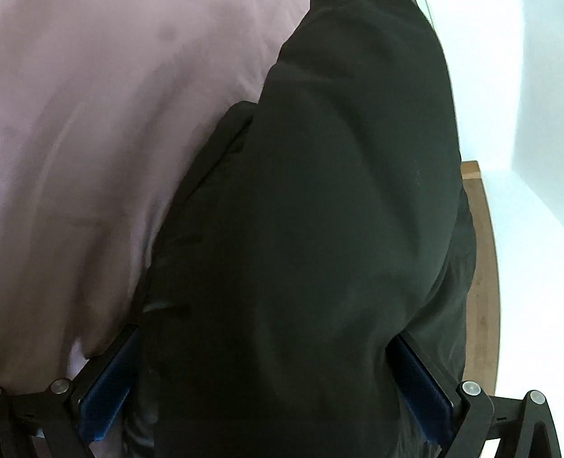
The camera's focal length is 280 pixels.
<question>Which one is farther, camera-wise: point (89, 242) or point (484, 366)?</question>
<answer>point (484, 366)</answer>
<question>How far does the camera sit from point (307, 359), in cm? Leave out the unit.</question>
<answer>7.6</answer>
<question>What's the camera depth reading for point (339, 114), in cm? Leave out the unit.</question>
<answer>8.9</answer>
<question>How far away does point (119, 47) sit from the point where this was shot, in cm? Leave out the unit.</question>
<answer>9.2</answer>
